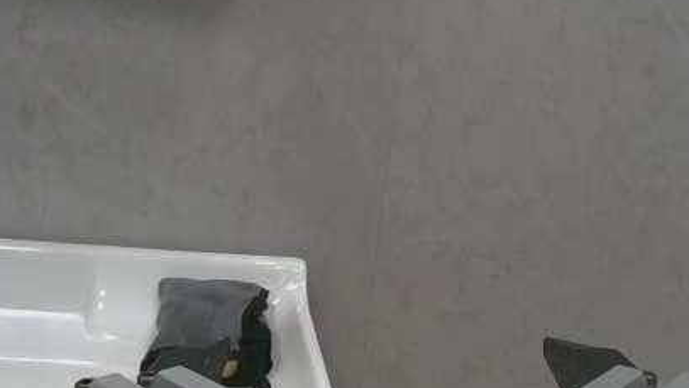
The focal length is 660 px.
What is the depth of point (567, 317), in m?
0.830
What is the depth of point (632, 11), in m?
0.754
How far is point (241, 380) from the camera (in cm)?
56.8
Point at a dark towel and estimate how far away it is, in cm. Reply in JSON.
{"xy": [212, 324], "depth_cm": 58.6}
